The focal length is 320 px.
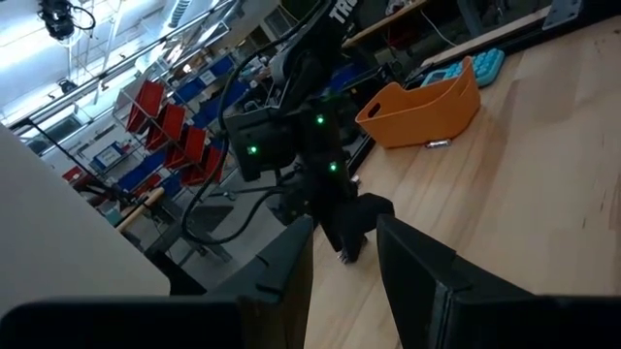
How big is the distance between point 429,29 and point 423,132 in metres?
2.912

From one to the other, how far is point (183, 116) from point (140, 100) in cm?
45.7

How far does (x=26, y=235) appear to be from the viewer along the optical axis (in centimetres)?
21.4

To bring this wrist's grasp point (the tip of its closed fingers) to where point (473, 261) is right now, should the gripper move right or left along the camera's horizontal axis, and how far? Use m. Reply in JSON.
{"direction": "right", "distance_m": 0.153}

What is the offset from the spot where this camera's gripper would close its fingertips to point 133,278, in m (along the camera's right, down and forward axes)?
(-0.160, 0.066, 0.151)

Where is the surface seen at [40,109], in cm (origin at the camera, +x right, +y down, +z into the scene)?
(-339.3, -85.4, 387.0)

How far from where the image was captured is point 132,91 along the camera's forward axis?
3.323 m

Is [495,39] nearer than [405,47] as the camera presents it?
Yes

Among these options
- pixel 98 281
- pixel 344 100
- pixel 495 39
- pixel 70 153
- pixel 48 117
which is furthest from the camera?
pixel 48 117

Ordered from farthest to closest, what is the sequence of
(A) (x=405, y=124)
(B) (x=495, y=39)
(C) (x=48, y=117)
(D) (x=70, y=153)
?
(C) (x=48, y=117), (D) (x=70, y=153), (B) (x=495, y=39), (A) (x=405, y=124)

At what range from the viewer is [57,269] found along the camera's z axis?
0.219 metres

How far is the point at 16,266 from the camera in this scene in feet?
0.658

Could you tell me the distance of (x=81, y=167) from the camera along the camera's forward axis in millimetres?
3358

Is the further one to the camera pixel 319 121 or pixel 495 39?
pixel 495 39

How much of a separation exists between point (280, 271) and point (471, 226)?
1.114ft

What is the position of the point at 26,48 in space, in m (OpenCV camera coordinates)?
(-3.337, -1.502, 3.634)

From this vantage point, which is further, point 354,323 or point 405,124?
point 405,124

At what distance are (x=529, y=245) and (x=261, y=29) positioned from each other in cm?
519.0

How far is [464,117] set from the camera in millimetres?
498

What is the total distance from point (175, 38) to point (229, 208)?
2.753 meters

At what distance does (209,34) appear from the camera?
466.4 centimetres

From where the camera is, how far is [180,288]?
225.0 centimetres

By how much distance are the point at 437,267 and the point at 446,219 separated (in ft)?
1.122

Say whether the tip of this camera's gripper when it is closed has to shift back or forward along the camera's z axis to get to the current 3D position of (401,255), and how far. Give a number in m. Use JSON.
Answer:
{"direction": "back", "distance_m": 0.027}

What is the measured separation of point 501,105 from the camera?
0.497 m

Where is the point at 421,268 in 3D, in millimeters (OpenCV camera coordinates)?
(25, 20, 71)

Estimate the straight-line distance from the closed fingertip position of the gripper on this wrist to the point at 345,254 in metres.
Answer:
0.324
